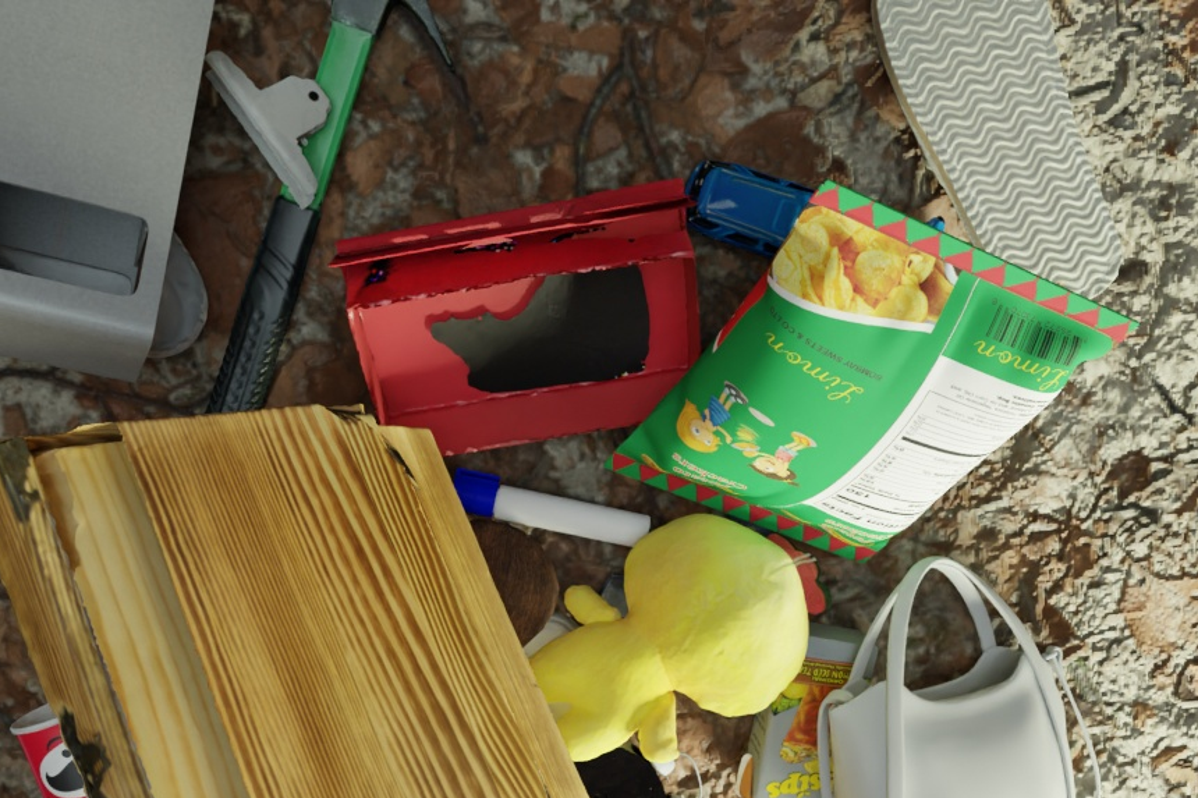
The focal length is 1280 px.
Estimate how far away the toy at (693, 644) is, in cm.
80.8
